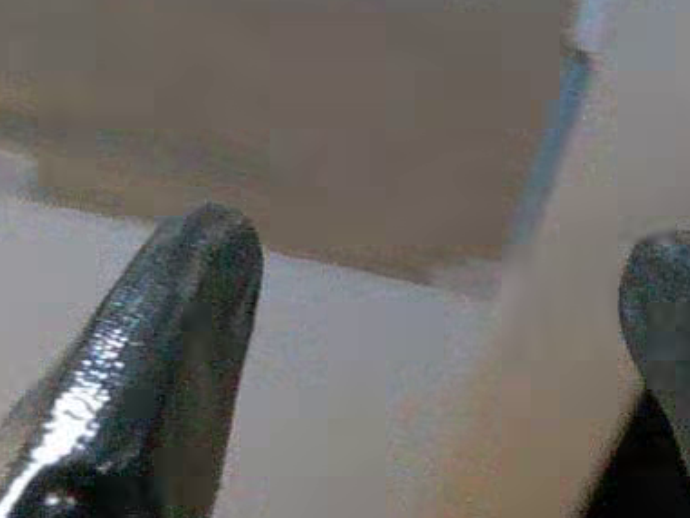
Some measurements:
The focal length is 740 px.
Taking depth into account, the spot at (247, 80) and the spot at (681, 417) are 0.28 m apart.
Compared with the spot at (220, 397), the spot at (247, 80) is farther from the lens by 0.25 m.
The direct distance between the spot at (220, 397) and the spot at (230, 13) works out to 0.27 m.
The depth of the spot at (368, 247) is 0.38 m.
